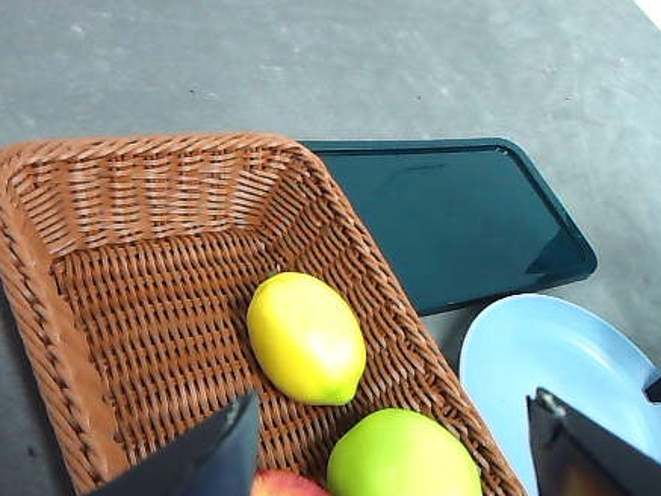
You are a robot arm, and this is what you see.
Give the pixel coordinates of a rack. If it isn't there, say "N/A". N/A
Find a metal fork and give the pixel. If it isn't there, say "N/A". N/A
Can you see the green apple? Yes.
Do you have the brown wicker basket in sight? Yes.
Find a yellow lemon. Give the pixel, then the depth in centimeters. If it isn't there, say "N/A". (306, 339), 35 cm
